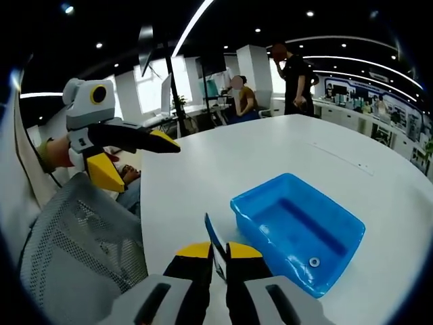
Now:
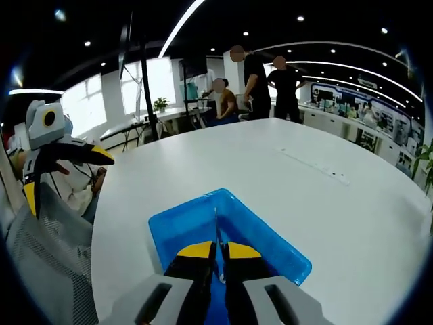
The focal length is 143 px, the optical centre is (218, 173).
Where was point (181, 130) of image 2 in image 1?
[201, 127]
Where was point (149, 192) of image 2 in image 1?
[201, 182]
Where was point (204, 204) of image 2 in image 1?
[272, 187]
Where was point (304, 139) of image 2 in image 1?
[329, 134]
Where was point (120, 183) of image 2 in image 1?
[162, 176]
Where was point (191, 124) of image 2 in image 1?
[211, 121]
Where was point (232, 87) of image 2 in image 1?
[250, 84]
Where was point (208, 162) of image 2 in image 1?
[252, 154]
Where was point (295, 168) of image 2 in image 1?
[328, 159]
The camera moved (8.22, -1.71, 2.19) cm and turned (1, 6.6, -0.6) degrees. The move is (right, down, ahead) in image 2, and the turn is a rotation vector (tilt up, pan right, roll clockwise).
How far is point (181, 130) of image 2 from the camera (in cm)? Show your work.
In image 1: (201, 127)
Lens distortion: small
With the camera's turn undone = (201, 127) rotated by (-1, -6.6, 0.6) degrees = (185, 129)
Disparity in x = 185 - 181 = 4 px, too small to triangulate
Depth: about 265.5 cm
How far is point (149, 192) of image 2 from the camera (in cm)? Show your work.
In image 1: (201, 182)
Lens distortion: too large to triangulate
Depth: about 30.1 cm
